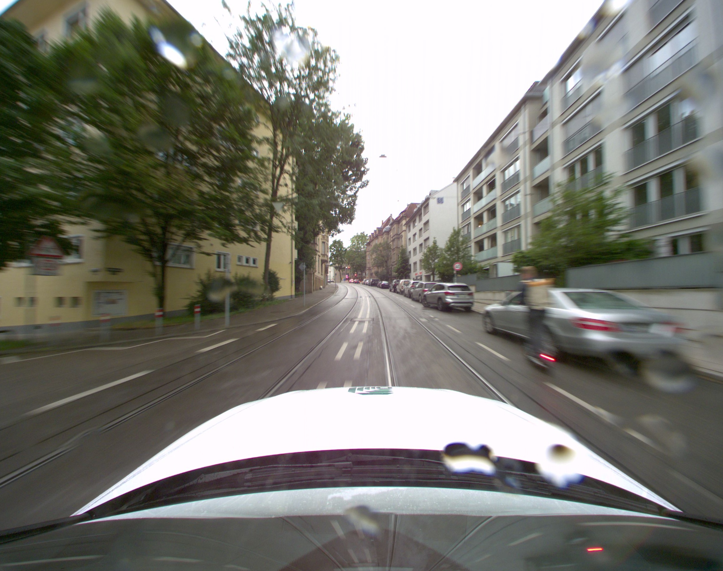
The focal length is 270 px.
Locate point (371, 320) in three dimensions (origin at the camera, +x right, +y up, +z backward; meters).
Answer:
(0.21, -1.47, -10.94)

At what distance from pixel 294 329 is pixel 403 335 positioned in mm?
3783

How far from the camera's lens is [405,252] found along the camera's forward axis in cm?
6002

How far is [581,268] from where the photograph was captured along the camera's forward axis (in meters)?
10.3

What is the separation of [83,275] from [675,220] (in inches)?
1029

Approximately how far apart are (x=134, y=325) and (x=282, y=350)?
32.9ft

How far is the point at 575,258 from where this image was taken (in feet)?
38.1

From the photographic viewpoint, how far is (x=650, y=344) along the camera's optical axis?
4.55 meters

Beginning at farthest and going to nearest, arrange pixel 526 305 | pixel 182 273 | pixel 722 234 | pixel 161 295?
pixel 182 273, pixel 161 295, pixel 722 234, pixel 526 305

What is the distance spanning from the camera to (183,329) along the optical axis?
35.2ft

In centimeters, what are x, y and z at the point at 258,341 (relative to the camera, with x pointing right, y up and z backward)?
(-298, -158, -747)

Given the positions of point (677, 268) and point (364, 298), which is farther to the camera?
point (364, 298)

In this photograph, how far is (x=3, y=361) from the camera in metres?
6.81

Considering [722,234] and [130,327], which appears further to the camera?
[130,327]

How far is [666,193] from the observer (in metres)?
13.3

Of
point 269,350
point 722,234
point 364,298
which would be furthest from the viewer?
point 364,298

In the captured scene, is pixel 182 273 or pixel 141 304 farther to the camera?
pixel 182 273

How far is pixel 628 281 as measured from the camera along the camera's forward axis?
8.49 m

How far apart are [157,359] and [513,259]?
1577 cm

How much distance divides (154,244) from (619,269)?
20.5m

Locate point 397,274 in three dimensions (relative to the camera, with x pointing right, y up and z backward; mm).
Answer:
(6693, 2020, -58971)

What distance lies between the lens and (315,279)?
43033 mm

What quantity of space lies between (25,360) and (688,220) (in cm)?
2176
